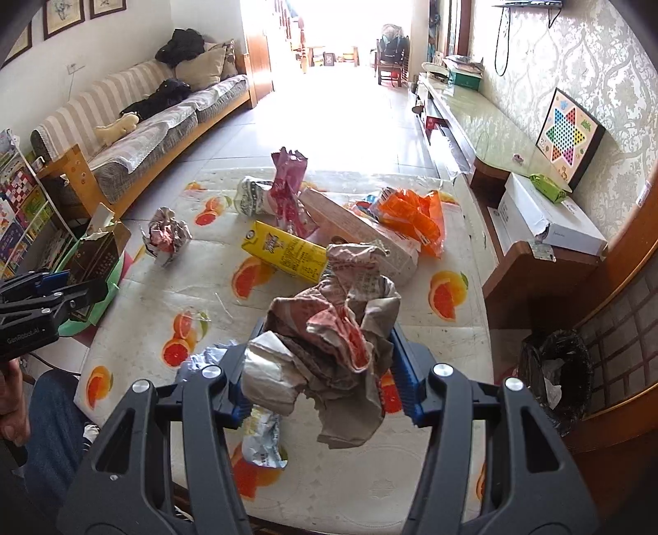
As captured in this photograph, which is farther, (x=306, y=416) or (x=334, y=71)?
(x=334, y=71)

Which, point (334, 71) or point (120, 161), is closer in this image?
point (120, 161)

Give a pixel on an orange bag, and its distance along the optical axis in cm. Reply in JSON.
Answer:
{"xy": [415, 214], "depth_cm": 30.1}

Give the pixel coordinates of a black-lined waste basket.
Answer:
[555,371]

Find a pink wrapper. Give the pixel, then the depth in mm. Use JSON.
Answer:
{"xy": [288, 185], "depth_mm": 343}

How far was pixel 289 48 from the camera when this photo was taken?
8.592 feet

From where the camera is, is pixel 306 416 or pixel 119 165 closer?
pixel 306 416

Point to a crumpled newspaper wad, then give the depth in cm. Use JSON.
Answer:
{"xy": [329, 329], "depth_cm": 7.9}

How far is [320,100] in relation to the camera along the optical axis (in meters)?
2.133

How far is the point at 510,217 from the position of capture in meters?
0.561

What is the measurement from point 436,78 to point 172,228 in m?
1.892

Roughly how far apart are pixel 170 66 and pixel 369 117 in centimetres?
183.2

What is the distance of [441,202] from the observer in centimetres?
39.0

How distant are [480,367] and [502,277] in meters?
0.360

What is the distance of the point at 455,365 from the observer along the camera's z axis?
22.7 cm

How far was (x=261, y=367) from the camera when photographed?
7.7 cm

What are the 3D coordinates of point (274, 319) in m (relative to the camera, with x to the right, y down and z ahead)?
(-0.020, 0.023, 0.092)

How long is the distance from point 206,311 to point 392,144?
5.031ft

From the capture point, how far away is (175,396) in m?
0.064

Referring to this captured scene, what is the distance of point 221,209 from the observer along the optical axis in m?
0.404

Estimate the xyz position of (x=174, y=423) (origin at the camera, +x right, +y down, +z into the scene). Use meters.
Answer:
(-0.164, 0.178, 0.192)
